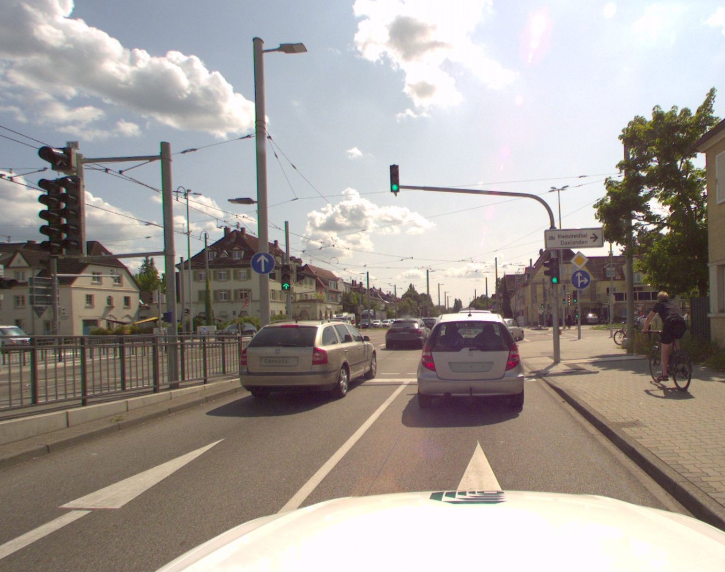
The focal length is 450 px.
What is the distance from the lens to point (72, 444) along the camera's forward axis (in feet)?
20.2

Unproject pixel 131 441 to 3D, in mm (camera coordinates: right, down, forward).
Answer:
(-2721, 1923, 6233)

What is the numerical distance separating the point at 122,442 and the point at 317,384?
2.62 meters

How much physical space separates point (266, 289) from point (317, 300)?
410 inches

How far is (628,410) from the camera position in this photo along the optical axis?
5599mm

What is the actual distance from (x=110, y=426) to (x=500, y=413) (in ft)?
17.4

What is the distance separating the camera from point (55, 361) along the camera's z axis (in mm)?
6816

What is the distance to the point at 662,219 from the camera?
617 inches

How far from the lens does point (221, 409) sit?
8044 millimetres

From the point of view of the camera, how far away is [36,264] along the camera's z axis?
68.1 meters

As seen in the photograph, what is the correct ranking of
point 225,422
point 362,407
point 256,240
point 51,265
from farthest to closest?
1. point 256,240
2. point 51,265
3. point 362,407
4. point 225,422

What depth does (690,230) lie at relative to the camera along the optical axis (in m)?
13.5

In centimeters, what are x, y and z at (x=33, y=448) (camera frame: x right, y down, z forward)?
(-346, 179, 576)

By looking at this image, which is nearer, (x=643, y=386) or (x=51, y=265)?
(x=643, y=386)

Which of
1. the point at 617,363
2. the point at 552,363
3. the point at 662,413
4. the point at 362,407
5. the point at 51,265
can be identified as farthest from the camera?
the point at 51,265

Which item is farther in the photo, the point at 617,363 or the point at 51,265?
the point at 51,265

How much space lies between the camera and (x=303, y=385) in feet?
24.8

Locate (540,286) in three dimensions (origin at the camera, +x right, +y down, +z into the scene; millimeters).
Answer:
(26117, -57, 62175)

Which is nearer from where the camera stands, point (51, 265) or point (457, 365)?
point (457, 365)

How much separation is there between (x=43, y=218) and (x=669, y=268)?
53.7 ft

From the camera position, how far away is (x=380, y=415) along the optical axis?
23.2 ft

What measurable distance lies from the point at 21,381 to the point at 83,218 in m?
4.10

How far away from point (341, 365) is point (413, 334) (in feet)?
41.1
